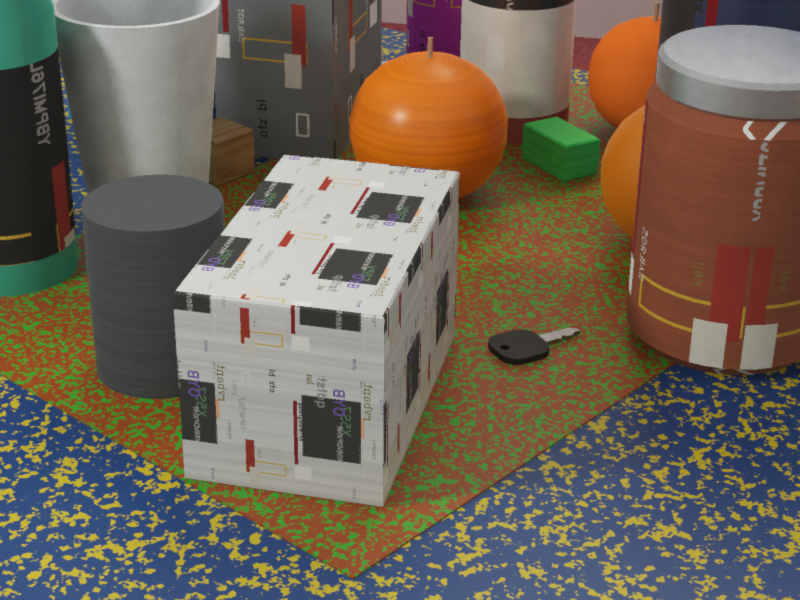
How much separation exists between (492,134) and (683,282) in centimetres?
16.5

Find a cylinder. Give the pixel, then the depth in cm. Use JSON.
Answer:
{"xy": [144, 273], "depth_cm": 57.0}

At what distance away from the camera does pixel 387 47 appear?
98.4 centimetres

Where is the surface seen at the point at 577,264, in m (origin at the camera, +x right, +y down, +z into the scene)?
(0.082, -0.016, 0.704)

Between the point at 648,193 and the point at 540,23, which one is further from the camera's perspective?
the point at 540,23

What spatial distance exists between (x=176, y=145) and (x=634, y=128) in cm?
20.6

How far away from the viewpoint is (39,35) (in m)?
0.631

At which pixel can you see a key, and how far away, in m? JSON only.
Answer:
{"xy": [526, 344], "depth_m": 0.631}

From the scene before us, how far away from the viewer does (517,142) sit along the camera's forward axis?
32.88 inches

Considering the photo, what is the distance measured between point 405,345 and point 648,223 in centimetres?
12.8

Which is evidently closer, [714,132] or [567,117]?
[714,132]

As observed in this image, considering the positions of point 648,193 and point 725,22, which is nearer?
point 648,193

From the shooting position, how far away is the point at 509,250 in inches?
28.22

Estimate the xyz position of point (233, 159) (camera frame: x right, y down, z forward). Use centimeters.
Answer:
(-8.5, -7.2, 78.0)

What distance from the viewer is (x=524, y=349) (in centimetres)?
62.7

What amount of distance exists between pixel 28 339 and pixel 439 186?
18.5cm

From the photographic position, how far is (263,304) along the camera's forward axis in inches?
19.90

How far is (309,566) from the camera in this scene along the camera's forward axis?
50.4 cm

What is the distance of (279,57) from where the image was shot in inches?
30.92
